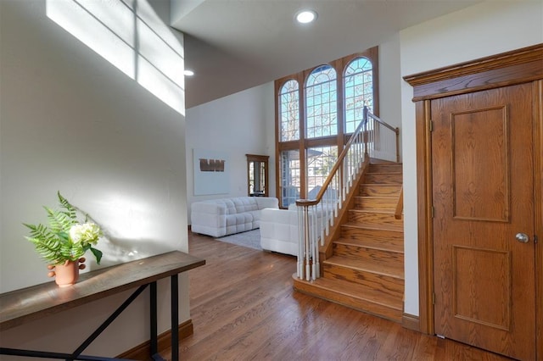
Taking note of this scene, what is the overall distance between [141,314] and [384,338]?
6.18ft

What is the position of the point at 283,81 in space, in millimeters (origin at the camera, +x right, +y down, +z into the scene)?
(460, -3698, 9992)

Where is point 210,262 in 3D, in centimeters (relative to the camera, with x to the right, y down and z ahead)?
(-96, 129, 421)

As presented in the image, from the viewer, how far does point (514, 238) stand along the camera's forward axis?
1829 mm

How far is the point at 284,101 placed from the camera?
10.1 metres

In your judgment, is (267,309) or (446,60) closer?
(446,60)

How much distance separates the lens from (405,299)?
90.5 inches

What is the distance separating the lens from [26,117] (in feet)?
4.67

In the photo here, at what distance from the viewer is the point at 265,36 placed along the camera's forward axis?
2.27 m

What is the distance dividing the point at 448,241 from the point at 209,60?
2.75 metres

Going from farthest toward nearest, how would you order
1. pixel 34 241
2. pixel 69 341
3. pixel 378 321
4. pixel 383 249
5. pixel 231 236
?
pixel 231 236 → pixel 383 249 → pixel 378 321 → pixel 69 341 → pixel 34 241

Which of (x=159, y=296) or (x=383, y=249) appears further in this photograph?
(x=383, y=249)

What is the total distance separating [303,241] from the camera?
3.12 meters

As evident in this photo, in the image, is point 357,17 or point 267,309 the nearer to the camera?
point 357,17

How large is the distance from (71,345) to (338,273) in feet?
7.90

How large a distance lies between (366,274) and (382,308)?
399 millimetres

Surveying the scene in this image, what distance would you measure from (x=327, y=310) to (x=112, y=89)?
261cm

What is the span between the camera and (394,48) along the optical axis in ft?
23.9

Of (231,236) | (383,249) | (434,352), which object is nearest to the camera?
(434,352)

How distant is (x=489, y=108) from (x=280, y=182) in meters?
8.28

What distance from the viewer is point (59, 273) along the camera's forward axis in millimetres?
1387

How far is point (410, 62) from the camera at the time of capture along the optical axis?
86.7 inches

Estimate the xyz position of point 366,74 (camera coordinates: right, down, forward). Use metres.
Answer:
(2.85, -3.15, 7.96)
